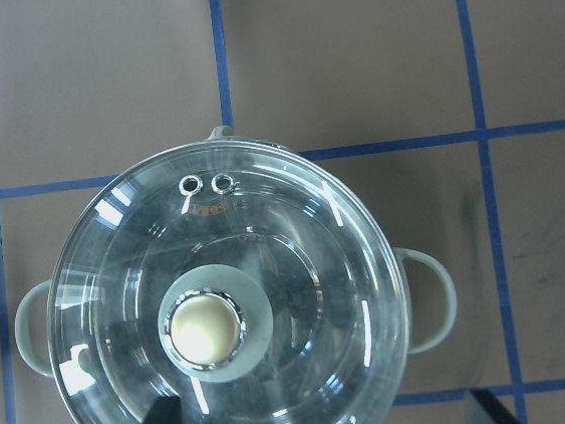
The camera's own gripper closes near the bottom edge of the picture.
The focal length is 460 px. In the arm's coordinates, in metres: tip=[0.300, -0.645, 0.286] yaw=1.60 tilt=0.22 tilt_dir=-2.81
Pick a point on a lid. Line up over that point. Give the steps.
Lid: at (226, 279)
Going straight down, the gripper lands at: (320, 338)
Error right in the image ~ -0.054 m
Error up in the image ~ 0.045 m
Image right, in the arm's axes = (cos(yaw), sin(yaw)) = (cos(1.60), sin(1.60)) = (-0.029, 1.000)
Image up, in the arm's axes = (-sin(yaw), cos(yaw)) = (-1.000, -0.029)
Move = error right * image right + error up * image up = -0.054 * (-0.029, 1.000) + 0.045 * (-1.000, -0.029) = (-0.043, -0.055) m
Goal = tip + move = (0.300, -0.645) + (-0.043, -0.055) = (0.257, -0.700) m
Length of the move = sqrt((-0.043)**2 + (-0.055)**2) = 0.070 m
Lined up before moving (within 0.02 m)? 0.070 >= 0.02, so no
